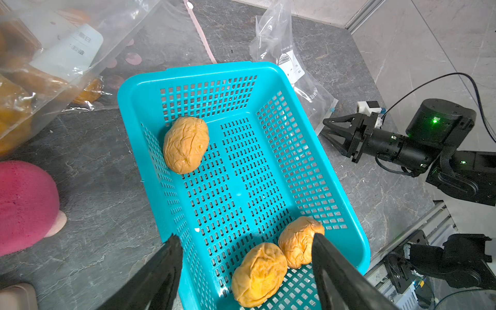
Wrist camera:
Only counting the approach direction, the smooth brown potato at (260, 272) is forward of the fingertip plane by 0.078 m.
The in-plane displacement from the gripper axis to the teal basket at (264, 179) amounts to 0.034 m to the right and 0.126 m down.
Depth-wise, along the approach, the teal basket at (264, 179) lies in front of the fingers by 0.228 m.
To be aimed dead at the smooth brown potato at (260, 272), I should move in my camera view down.
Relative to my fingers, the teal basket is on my right.
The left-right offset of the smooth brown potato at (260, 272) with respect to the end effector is 0.018 m to the right.
